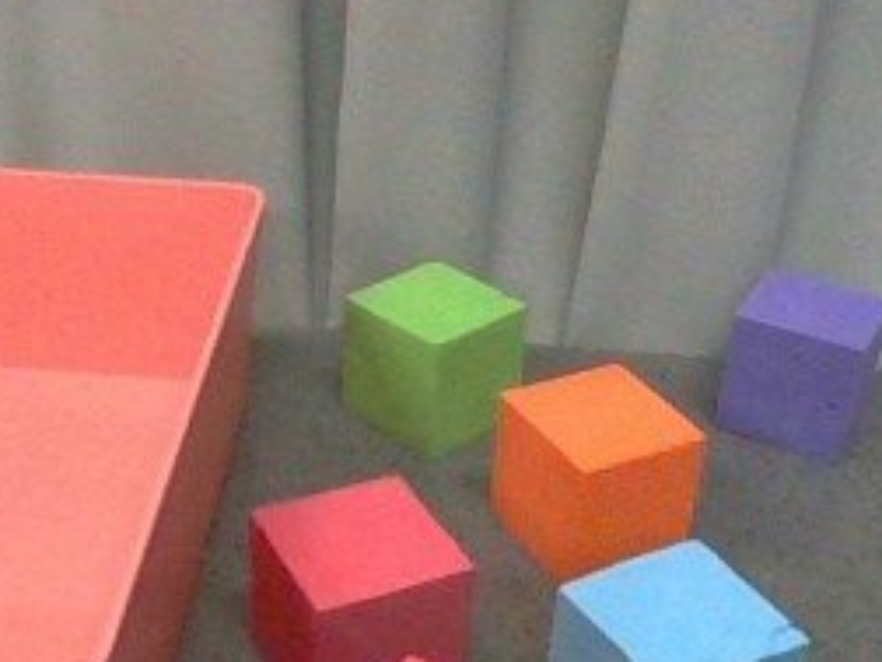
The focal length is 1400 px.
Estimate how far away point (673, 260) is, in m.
0.700
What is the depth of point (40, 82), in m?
0.680
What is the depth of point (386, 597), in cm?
46.2
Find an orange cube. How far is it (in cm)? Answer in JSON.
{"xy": [600, 464], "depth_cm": 53.3}
